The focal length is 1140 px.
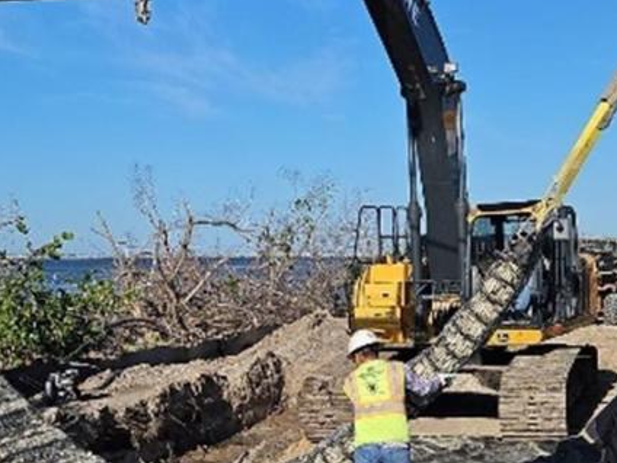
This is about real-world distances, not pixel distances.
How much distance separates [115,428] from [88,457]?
117 inches

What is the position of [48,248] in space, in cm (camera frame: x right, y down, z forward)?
(-332, 20, 1495)

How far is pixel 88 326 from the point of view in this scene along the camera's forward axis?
50.4 ft

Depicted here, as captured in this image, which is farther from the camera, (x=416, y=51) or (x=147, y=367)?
(x=147, y=367)

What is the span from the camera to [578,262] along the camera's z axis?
1417cm

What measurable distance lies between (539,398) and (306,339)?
6.47m

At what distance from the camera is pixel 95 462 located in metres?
8.60

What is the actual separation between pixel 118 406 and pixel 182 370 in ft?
8.48

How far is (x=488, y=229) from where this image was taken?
46.5 feet

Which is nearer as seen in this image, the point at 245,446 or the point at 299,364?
the point at 245,446

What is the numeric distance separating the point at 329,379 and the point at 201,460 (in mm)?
1753

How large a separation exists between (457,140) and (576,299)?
2786mm

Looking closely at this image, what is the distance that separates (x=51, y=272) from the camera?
15.4 m

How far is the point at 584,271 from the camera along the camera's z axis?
1528 cm

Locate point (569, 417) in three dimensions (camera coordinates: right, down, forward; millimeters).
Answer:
(2874, 2040, 12496)

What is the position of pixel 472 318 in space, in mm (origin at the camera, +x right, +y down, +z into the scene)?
(1092, 577, 7583)

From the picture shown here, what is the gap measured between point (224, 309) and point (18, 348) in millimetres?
5866

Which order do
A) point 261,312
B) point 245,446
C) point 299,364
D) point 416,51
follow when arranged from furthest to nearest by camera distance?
point 261,312
point 299,364
point 245,446
point 416,51

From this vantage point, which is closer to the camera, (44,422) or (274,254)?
(44,422)

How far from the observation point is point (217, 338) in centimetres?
1841

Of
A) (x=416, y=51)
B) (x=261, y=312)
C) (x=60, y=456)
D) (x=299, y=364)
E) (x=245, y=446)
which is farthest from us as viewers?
(x=261, y=312)

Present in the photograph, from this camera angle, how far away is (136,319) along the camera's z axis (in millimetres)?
17150

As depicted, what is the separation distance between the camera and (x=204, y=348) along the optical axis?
53.5 ft
